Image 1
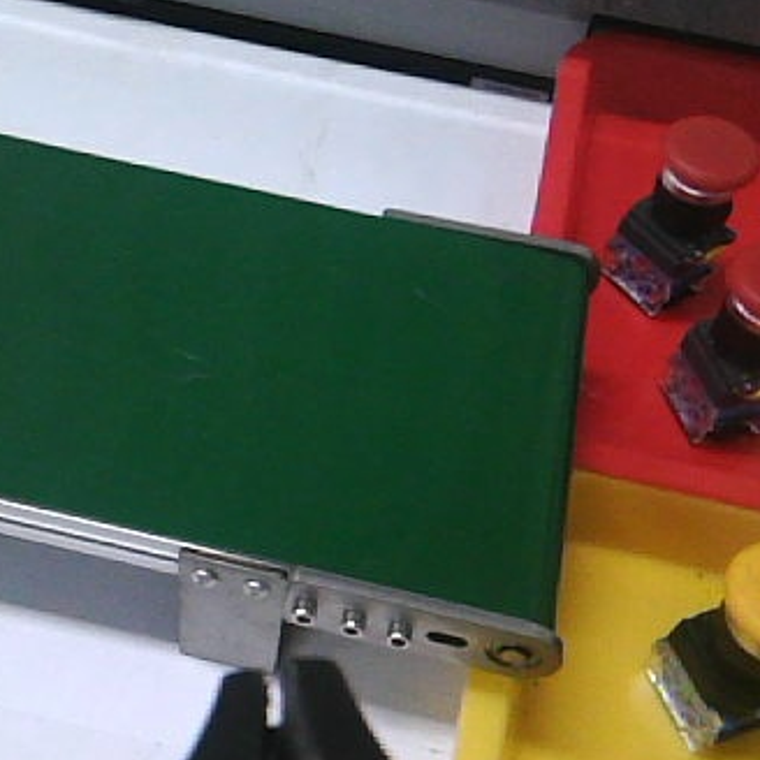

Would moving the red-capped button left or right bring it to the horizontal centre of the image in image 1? left
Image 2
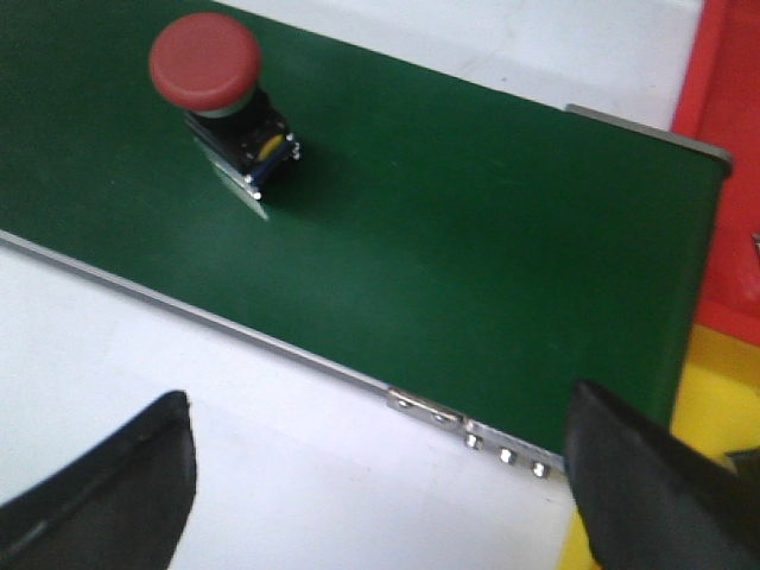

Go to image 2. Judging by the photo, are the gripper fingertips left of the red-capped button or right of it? right
